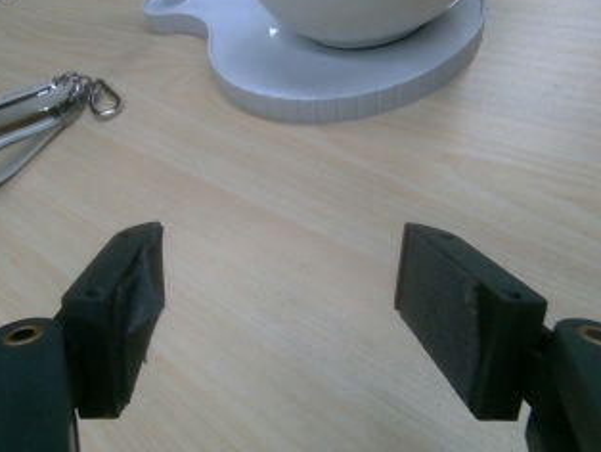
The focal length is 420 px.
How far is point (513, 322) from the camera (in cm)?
6.7
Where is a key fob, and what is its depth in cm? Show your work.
Pixel: (23, 102)
Opposite edges: (24, 86), (33, 117)
Size in the image = √((33 − 24)² + (117 − 86)²) = 32 px
Physical size ≈ 2.2 cm
Distance = focal length × physical size ÷ size in the image = 420 × 2.2 ÷ 32 = 28.9 cm
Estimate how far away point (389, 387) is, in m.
0.14
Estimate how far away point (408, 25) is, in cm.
21.2
